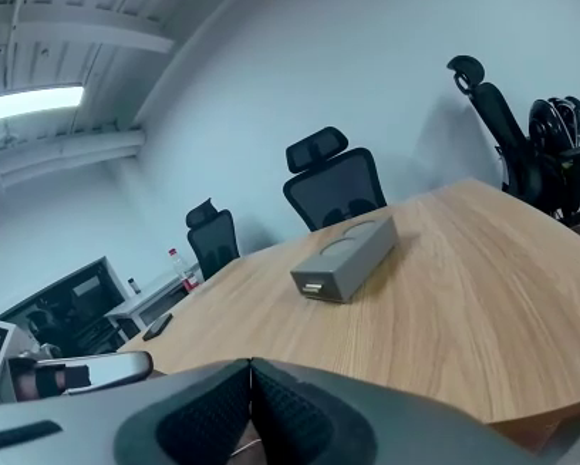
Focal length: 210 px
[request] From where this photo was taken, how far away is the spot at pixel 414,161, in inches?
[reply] 55.6 in
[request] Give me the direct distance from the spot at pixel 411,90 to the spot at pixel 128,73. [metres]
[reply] 2.633 m
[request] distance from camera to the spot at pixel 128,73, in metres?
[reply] 1.660 m
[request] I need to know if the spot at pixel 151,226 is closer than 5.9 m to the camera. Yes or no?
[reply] yes
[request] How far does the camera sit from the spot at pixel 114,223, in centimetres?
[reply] 221.0 cm
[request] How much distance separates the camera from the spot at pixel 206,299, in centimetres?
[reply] 74.5 cm
